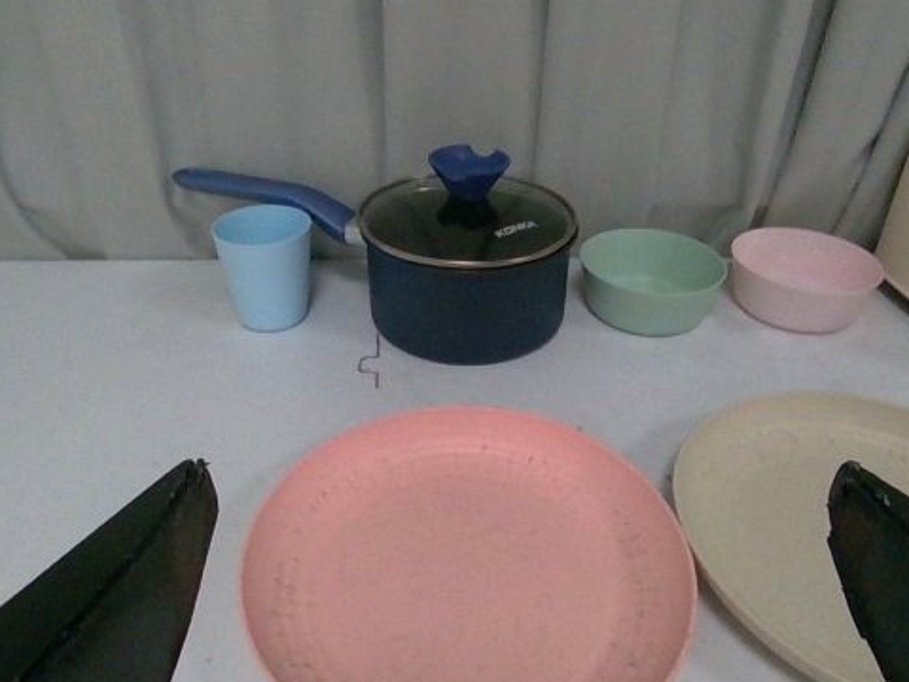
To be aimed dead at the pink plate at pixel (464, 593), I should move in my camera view down.
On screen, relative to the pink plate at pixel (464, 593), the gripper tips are higher.
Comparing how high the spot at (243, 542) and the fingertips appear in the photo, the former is lower.
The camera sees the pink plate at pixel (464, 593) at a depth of 15.6 in.
